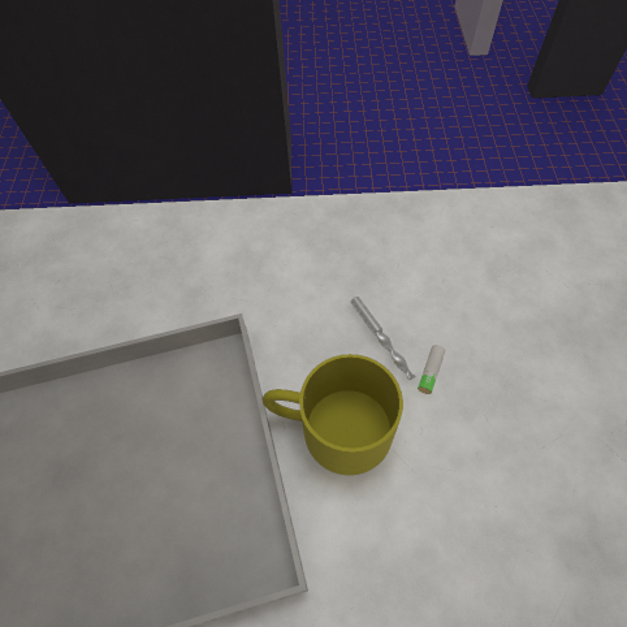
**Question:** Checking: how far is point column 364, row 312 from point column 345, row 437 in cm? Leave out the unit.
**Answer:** 14

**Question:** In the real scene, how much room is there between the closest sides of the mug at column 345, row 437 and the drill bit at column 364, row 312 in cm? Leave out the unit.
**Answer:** 4

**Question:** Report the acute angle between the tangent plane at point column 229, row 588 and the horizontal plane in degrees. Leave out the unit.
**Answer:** 0

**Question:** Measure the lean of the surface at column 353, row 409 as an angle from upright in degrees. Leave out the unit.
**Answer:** 90

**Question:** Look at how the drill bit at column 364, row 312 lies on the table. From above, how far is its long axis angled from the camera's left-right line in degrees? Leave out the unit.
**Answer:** 60

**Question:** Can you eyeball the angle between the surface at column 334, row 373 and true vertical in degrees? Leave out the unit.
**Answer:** 0

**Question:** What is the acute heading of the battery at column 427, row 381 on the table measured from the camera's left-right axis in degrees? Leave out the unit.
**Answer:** 67

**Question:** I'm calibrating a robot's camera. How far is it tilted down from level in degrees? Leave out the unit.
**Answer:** 59

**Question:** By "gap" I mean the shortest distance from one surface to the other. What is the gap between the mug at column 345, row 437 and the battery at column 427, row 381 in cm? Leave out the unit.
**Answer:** 4

